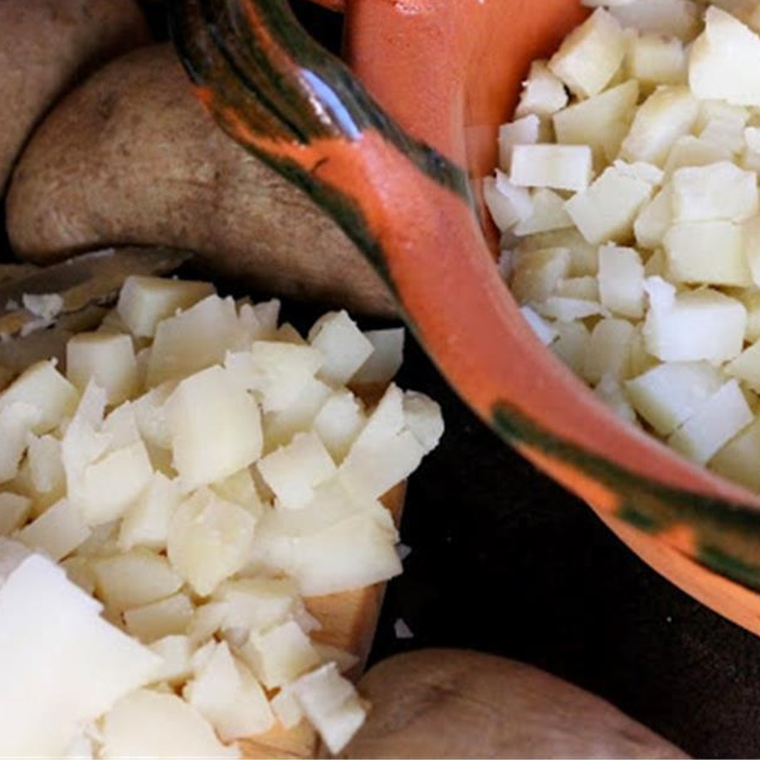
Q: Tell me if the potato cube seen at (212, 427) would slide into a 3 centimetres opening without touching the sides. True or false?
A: True.
